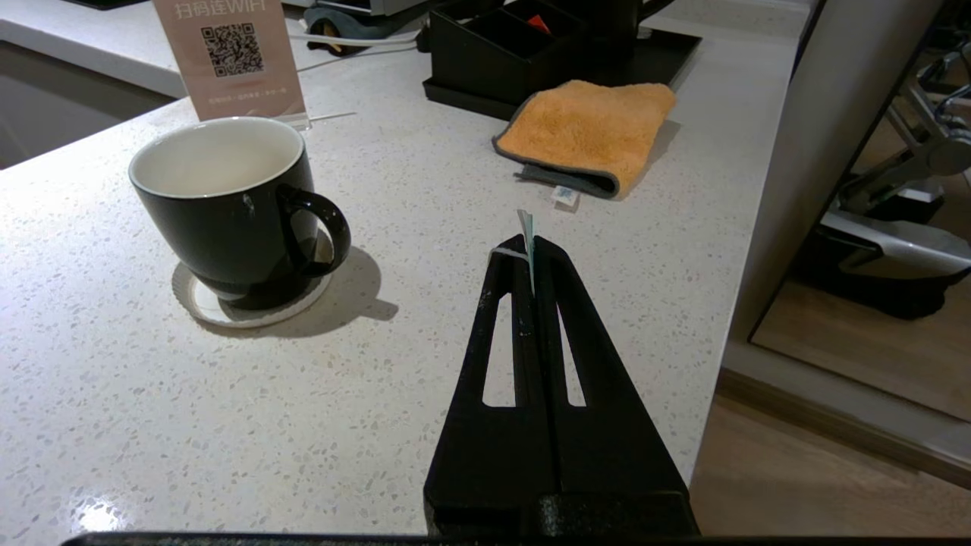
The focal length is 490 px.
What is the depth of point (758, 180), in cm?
45.1
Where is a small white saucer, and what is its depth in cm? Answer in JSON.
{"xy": [207, 308], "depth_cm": 31.7}
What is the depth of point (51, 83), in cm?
82.2
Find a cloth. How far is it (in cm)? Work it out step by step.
Pixel: (581, 131)
Opposite edges: (499, 135), (653, 141)
Size in pixels = √((653 − 499)² + (141 − 135)²) = 154 px
Physical size ≈ 14.4 cm
Distance = focal length × physical size / size in pixels = 490 × 14.4 / 154 = 45.8 cm
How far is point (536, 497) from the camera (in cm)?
6.7
